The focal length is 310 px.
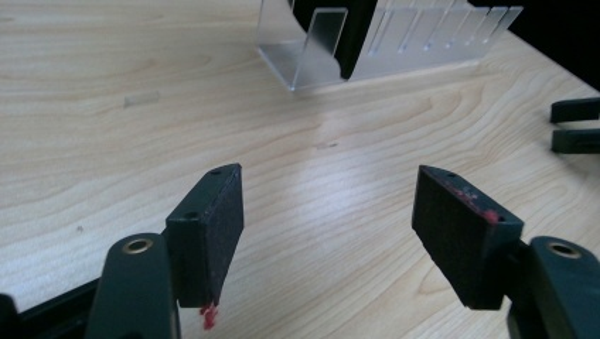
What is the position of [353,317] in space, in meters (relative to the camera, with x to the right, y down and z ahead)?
(0.026, 0.073, 0.152)

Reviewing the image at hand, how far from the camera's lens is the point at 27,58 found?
0.640 feet

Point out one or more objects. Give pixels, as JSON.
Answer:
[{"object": "clear stand", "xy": [312, 60]}]

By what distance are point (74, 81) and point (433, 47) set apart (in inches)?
12.17

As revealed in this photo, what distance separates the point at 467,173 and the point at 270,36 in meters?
0.203

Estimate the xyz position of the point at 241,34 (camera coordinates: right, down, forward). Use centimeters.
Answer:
(-5.4, -12.4, 28.0)

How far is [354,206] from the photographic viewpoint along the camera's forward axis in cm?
19.4

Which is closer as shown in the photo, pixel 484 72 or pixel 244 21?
pixel 244 21

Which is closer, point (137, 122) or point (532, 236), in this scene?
point (137, 122)

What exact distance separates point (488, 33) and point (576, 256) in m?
0.368

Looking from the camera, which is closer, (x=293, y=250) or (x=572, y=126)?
(x=293, y=250)

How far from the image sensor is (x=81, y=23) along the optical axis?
23.0cm

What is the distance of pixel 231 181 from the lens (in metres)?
0.091

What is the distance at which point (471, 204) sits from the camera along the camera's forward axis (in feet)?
0.249

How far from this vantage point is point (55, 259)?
13.2 cm

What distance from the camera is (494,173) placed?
25.5cm

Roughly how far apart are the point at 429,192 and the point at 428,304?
0.342 ft

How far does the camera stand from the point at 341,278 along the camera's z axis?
0.162 m
